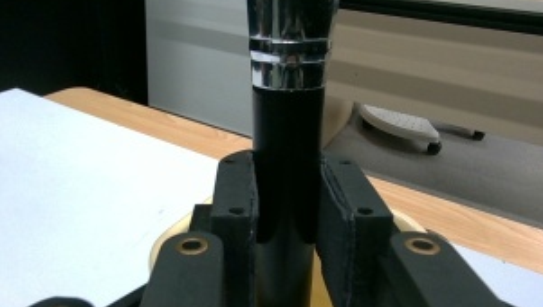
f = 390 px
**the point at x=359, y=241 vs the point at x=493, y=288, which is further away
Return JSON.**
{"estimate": "point at x=493, y=288"}

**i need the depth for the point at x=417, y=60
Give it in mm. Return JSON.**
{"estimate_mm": 1245}

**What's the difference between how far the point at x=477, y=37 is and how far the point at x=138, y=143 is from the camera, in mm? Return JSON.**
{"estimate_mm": 714}

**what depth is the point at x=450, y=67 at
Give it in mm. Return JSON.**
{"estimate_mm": 1207}

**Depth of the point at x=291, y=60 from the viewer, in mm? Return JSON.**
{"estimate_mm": 78}

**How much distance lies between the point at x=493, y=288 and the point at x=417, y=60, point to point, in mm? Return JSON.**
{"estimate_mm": 1086}

